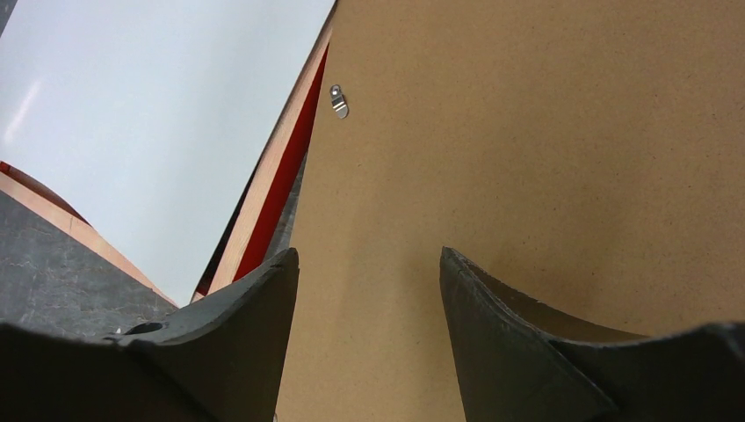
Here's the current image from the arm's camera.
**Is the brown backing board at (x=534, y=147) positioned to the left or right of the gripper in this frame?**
right

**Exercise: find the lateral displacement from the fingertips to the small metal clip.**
19 millimeters left

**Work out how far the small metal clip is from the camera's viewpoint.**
226 millimeters

